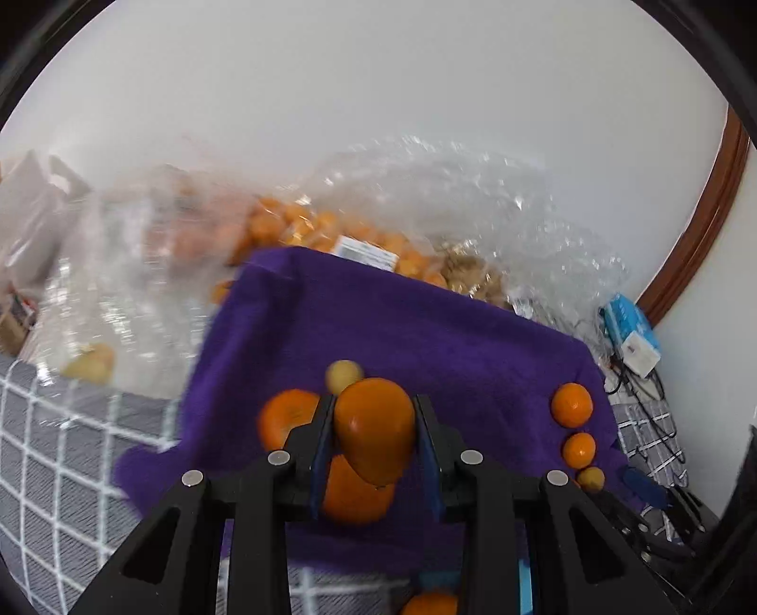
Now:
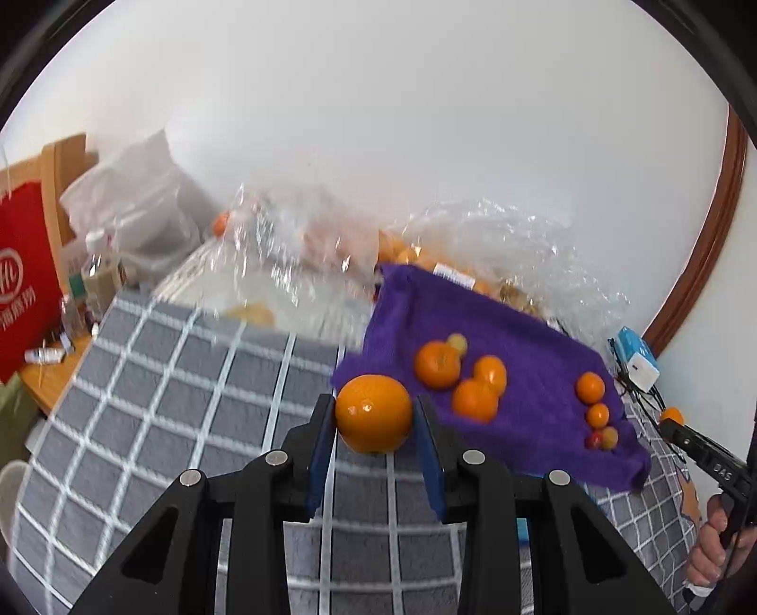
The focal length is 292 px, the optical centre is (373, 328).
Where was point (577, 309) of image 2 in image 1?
[557, 279]
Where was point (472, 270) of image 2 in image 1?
[400, 238]
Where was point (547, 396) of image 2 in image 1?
[504, 429]
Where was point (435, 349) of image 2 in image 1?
[286, 405]
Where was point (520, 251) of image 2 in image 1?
[473, 205]
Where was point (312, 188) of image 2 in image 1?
[159, 171]
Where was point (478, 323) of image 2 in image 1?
[401, 322]
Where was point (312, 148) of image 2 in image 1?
[188, 115]
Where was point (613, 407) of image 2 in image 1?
[603, 433]
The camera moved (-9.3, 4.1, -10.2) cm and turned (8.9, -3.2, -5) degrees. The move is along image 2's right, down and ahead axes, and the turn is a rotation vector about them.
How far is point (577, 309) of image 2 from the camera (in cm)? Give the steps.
Match in image 1: (557, 279)
Lens distortion: too large to triangulate
Depth ~ 41.9 cm
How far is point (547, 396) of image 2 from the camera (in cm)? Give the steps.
Match in image 1: (504, 429)
Lens distortion: too large to triangulate
Depth ~ 28.1 cm
